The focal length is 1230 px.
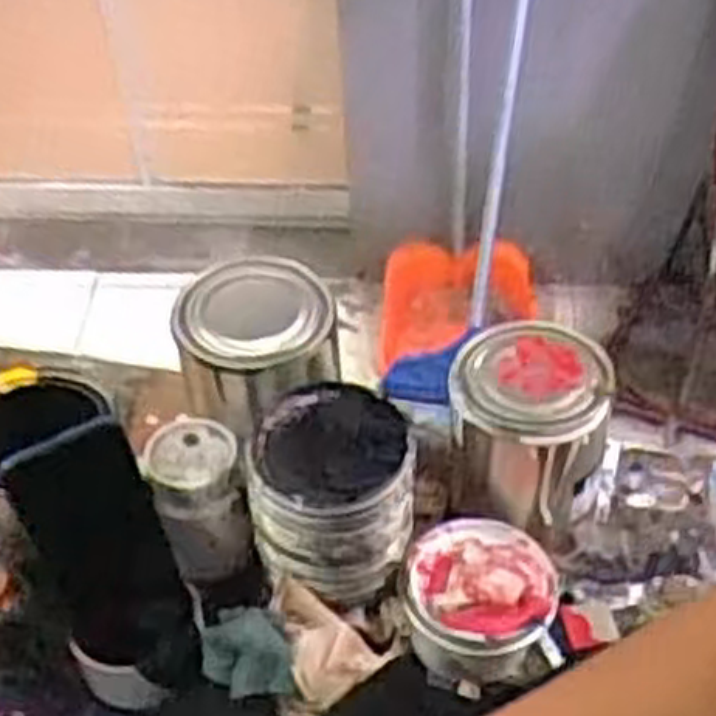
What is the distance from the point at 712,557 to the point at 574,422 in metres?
0.186

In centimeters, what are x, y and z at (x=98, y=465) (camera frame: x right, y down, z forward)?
(-16.3, 7.0, 79.9)

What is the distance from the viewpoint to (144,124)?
241.5cm

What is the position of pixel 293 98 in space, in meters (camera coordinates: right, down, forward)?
(-0.113, -0.473, 2.376)

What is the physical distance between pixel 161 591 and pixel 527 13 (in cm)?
145.6

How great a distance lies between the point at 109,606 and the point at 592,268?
1988 mm

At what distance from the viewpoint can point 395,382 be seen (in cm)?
219.3

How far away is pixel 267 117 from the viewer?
2409 millimetres

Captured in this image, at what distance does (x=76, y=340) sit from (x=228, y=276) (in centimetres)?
189.4

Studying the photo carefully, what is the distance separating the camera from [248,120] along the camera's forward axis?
7.923ft

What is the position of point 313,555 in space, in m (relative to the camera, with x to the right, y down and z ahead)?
(-0.028, 0.126, 0.783)

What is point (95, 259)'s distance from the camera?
2.577m

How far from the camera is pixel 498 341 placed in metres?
0.842

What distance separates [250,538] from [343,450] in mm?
102

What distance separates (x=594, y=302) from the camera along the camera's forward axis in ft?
7.748

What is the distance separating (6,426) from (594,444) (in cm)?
37.6

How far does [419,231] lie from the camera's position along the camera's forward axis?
2.740 metres

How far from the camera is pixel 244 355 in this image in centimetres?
83.2
